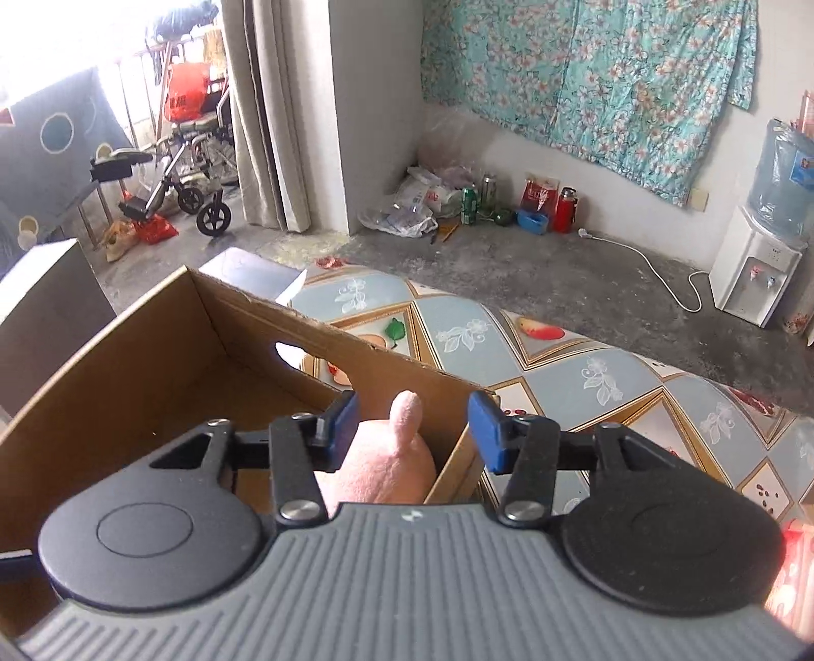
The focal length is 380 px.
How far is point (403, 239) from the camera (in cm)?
143.5
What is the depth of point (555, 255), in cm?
133.9
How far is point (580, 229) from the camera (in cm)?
144.4
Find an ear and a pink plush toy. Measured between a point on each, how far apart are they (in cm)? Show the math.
Ear: at (405, 412), depth ≈ 19.3 cm
Pink plush toy: at (388, 464), depth ≈ 19.1 cm
Offset in the image plane ≈ 3.1 cm
Depth offset = 19.3 - 19.1 = 0.2 cm
Total distance = sqrt(offset in the image plane^2 + depth offset^2) = sqrt(3.1^2 + 0.2^2) = 3.1 cm
